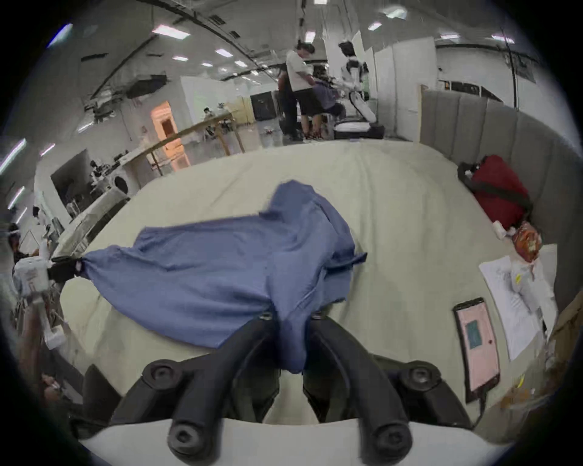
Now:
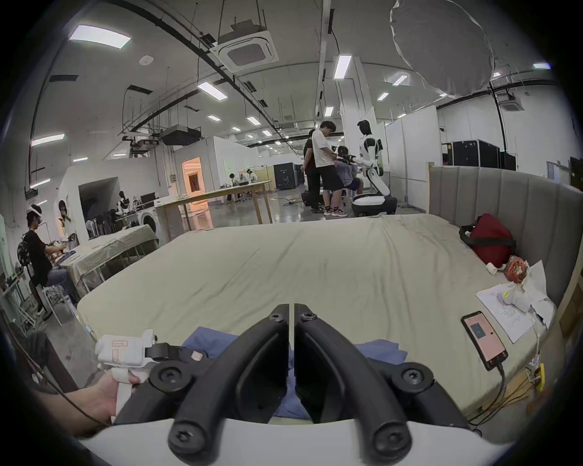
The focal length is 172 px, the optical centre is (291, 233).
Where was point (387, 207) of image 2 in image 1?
[372, 134]
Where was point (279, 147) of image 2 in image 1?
[257, 77]
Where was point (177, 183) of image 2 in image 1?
[149, 133]
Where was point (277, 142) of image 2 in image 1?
[254, 72]
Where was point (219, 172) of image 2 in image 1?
[191, 111]
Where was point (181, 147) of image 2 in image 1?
[147, 96]
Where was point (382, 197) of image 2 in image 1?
[367, 124]
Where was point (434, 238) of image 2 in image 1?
[425, 171]
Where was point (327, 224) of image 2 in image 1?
[292, 150]
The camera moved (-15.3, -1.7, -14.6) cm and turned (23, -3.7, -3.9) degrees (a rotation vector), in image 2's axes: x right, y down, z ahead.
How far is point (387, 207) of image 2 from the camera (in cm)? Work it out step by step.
Match in image 1: (372, 134)
Lens distortion: too large to triangulate
Depth by eye: about 226.5 cm
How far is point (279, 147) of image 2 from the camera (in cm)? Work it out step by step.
Match in image 1: (257, 77)
Lens distortion: too large to triangulate
Depth by eye: about 778.3 cm
